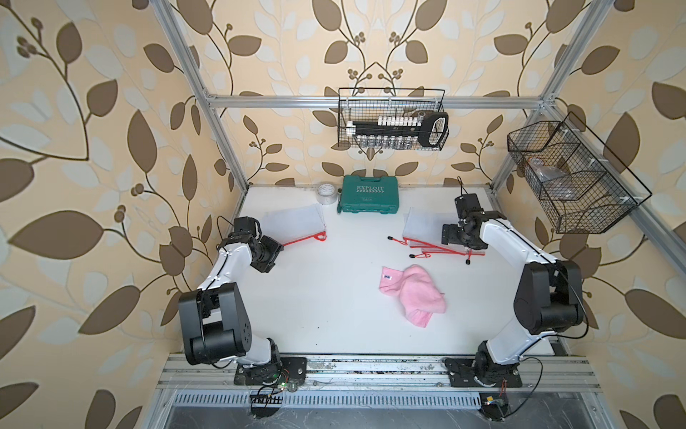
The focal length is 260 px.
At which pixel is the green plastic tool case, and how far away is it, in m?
(379, 195), 1.149 m
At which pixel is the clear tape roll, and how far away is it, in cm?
(327, 193), 119.2 cm
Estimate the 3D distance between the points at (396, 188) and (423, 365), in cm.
69.3
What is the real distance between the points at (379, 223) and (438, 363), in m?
0.534
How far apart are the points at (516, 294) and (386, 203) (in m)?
0.637
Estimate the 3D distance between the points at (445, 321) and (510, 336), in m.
0.296
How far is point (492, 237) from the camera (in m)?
0.614
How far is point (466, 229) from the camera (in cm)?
69.7
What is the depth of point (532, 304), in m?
0.474
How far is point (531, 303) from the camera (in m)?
0.475
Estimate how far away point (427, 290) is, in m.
0.863
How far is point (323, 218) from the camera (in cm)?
110.6
